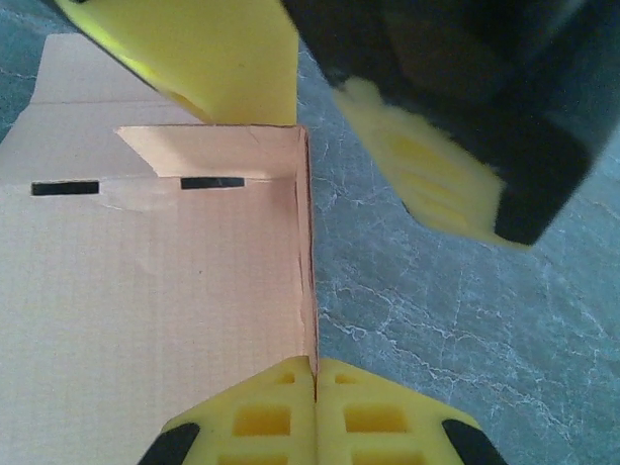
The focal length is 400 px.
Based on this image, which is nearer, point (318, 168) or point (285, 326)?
point (285, 326)

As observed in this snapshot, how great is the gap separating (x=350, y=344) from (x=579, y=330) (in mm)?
131

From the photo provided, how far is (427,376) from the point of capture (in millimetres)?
168

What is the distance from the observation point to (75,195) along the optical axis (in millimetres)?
132

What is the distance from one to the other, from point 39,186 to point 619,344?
27.9cm

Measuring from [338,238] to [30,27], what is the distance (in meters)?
0.17

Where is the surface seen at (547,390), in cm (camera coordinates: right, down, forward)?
(11.2, 7.5, 18.4)

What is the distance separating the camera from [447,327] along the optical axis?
0.18 meters

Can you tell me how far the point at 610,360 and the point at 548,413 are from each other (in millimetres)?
55

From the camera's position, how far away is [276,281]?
0.416 feet

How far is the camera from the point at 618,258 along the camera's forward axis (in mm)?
237

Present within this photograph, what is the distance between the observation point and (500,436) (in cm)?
16.7

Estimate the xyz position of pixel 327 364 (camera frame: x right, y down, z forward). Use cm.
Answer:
(0.4, 2.8, 8.5)

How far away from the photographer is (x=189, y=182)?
5.29 inches

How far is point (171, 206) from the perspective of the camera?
0.13 metres

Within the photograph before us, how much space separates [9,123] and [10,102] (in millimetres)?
10

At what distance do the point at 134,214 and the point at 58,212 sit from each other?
2.5 cm

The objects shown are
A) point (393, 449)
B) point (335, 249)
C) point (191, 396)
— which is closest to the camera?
point (393, 449)

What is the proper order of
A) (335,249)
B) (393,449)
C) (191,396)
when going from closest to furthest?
(393,449), (191,396), (335,249)

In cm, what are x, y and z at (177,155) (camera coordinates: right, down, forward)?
(-4.2, -2.5, 12.6)

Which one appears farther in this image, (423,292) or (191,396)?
(423,292)

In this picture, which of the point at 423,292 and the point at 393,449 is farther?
the point at 423,292

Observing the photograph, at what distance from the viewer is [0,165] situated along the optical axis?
0.14 metres
